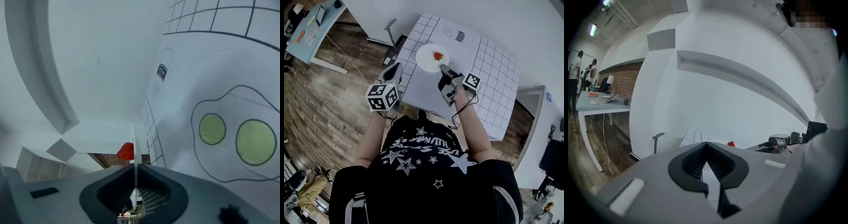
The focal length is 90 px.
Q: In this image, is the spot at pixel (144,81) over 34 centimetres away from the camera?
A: Yes.
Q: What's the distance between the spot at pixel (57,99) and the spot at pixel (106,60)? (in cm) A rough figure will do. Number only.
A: 51
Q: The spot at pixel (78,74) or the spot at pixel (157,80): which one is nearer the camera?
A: spot at pixel (157,80)
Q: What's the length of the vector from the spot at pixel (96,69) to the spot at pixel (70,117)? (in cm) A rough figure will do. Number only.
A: 55
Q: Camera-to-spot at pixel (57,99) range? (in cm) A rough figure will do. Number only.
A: 53
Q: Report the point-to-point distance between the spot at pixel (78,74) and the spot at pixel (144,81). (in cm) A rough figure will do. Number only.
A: 41
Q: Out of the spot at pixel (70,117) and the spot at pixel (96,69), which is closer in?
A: spot at pixel (96,69)
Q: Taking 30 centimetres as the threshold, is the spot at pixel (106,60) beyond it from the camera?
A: Yes.
